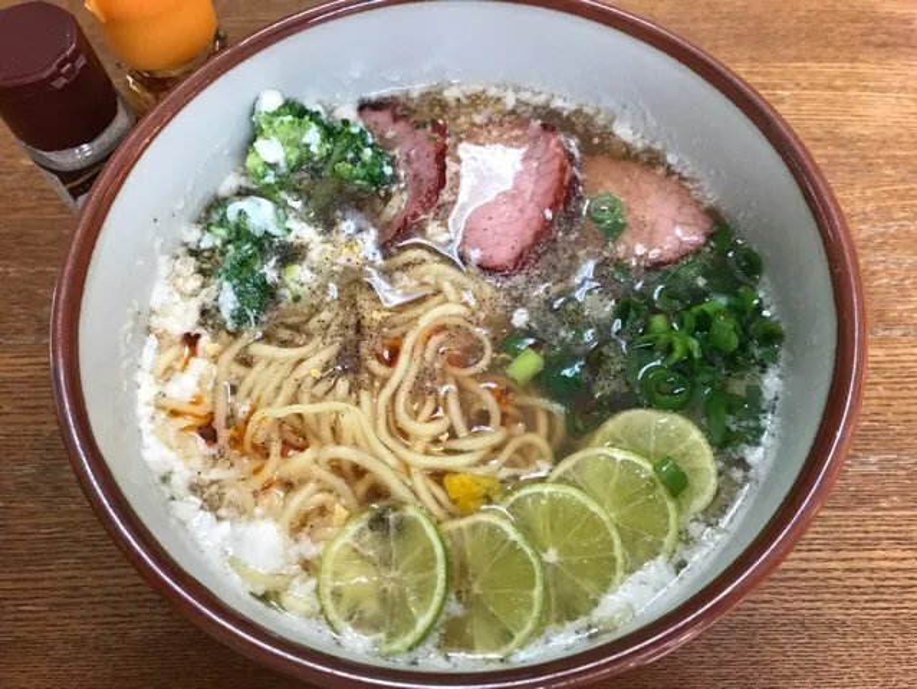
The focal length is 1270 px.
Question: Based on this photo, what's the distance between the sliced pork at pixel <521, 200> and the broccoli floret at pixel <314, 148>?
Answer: approximately 61 millimetres

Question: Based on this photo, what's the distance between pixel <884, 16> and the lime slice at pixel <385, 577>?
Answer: approximately 235 millimetres

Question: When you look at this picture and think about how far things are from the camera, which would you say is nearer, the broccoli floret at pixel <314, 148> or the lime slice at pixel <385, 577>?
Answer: the lime slice

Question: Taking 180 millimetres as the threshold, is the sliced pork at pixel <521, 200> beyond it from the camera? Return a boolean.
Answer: true

